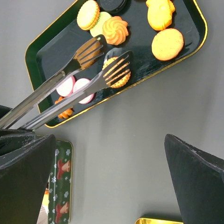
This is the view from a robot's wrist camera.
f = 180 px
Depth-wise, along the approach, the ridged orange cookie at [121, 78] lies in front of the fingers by 13 cm.
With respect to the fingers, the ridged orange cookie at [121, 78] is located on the right.
